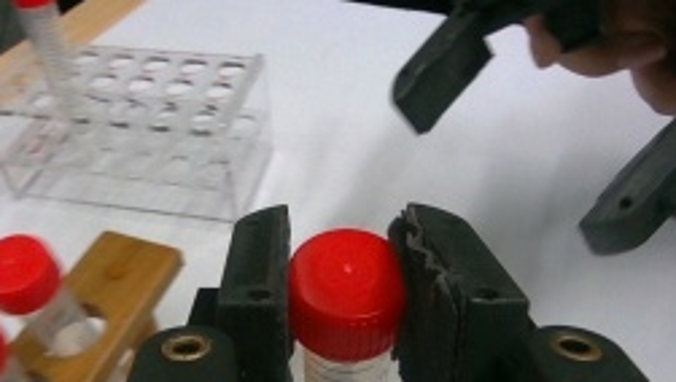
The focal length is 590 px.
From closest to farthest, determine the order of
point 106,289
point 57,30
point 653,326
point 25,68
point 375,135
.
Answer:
1. point 106,289
2. point 653,326
3. point 57,30
4. point 25,68
5. point 375,135

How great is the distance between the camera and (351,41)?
1.706ft

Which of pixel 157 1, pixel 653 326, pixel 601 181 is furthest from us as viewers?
pixel 157 1

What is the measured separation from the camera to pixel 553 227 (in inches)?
13.81

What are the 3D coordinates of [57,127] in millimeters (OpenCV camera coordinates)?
(-159, -36, 322)

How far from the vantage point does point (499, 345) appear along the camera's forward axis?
0.07 m

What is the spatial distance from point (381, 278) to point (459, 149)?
0.33 m

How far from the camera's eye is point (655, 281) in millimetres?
320

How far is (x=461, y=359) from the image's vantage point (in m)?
0.07

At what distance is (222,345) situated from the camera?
6.9 cm

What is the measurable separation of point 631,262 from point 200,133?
0.24 metres

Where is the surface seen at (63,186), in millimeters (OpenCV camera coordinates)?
(-173, -3, 354)

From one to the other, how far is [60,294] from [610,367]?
0.475ft

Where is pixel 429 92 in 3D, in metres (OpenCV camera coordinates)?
(0.032, -0.035, 0.216)

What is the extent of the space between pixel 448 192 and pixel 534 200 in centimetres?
5.2

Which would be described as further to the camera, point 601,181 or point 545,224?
point 601,181

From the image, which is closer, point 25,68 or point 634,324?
point 634,324

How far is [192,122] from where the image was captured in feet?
1.02

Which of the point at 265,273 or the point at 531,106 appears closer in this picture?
the point at 265,273

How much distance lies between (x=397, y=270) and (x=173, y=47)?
47.5 cm

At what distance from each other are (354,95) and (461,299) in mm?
395

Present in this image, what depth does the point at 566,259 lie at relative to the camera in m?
0.33

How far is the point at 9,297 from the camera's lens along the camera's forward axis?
0.474ft
